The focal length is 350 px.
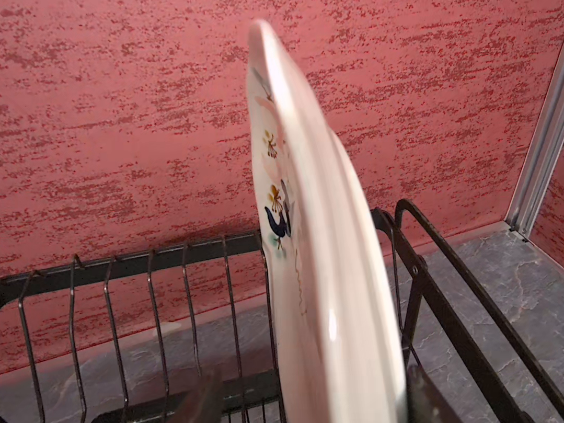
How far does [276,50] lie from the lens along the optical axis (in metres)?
0.088

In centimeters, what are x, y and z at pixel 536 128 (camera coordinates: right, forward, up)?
(41.0, 52.7, 12.4)

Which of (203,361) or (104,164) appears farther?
(203,361)

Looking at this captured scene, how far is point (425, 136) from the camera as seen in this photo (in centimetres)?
47.3

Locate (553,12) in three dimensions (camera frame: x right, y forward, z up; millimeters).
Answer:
(364, 426, 248)

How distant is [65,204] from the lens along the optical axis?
0.390 metres

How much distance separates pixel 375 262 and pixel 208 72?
32.1cm

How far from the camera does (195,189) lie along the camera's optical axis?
419 millimetres

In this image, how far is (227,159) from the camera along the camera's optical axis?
409 mm

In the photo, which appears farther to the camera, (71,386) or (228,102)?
(71,386)

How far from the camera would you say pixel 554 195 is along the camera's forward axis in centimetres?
56.1

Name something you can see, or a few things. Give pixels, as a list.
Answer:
- cream plate (319, 227)

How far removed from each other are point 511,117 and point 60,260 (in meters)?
0.630

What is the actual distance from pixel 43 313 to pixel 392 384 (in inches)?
19.89

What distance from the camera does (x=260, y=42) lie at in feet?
0.301

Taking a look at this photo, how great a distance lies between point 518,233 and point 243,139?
0.527 m

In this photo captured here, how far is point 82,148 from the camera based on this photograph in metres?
0.361
